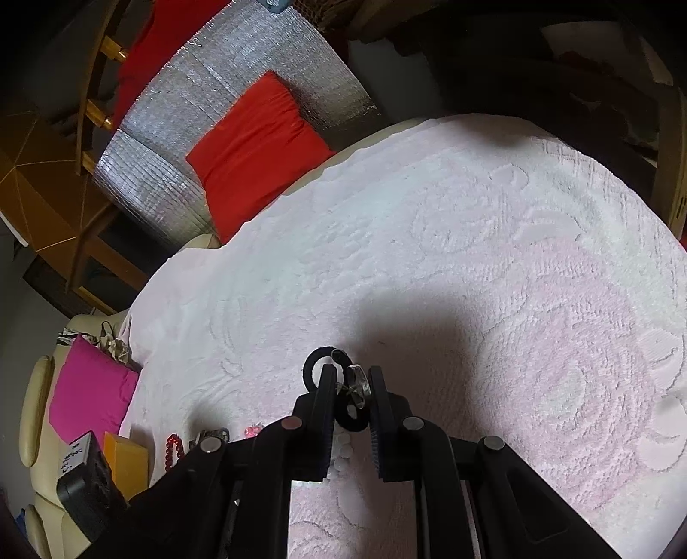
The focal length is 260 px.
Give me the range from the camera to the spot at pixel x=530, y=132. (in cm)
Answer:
about 20.4 cm
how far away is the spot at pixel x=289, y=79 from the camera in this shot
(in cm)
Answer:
about 57.0 cm
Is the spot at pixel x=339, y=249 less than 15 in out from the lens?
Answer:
yes
